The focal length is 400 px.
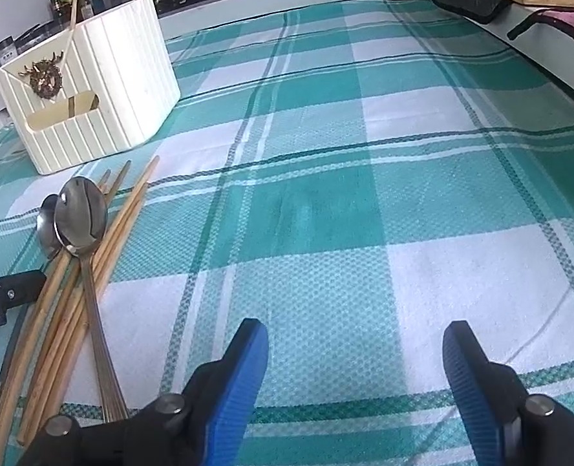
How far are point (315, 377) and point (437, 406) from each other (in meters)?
0.047

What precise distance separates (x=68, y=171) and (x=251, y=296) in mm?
282

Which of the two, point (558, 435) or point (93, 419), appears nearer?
point (558, 435)

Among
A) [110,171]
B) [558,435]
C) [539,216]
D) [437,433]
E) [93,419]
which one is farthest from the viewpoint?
[110,171]

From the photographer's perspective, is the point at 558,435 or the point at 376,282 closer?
the point at 558,435

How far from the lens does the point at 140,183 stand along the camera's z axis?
0.924 feet

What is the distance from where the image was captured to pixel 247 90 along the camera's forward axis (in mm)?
381

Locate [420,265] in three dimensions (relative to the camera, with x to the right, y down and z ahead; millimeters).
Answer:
(59, 15, 169)

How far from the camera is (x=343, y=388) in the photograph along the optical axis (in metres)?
0.136

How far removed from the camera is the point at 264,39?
0.545 meters

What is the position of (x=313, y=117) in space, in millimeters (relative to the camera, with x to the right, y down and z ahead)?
(19, -90, 302)

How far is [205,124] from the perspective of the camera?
0.343m

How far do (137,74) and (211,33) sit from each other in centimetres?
40.1

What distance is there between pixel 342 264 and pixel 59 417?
0.137 metres

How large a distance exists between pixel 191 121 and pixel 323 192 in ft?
0.628

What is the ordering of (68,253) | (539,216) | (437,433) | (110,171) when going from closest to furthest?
(437,433), (539,216), (68,253), (110,171)

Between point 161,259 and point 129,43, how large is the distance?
212mm

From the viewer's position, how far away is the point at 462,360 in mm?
90

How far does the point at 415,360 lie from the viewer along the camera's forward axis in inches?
5.38

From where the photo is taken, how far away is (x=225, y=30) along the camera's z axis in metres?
0.649

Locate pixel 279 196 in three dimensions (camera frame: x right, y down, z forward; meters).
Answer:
(-0.005, -0.022, 0.235)

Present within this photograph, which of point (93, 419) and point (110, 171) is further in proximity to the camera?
point (110, 171)

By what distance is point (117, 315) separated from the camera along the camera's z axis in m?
0.193
